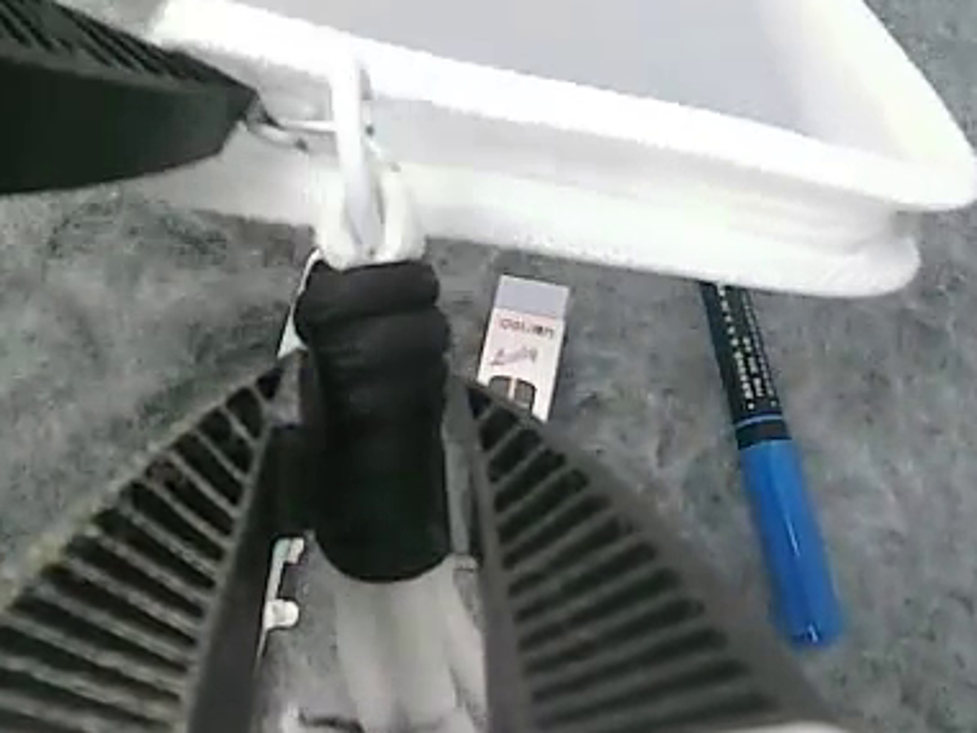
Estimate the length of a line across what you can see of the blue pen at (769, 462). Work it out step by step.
True span ~ 1.3 cm
Edges: (738, 470), (801, 456)
Apparent span = sqrt((801 - 738)**2 + (470 - 456)**2) = 65 px
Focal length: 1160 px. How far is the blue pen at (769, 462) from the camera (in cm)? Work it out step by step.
Depth = focal length * true span / apparent span = 1160 * 1.3 / 65 = 23.2 cm
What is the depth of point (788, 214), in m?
0.189
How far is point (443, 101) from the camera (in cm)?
16.6
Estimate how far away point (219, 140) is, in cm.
15.2
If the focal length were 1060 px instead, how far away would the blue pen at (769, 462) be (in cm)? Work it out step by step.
Depth = focal length * true span / apparent span = 1060 * 1.3 / 65 = 21.2 cm
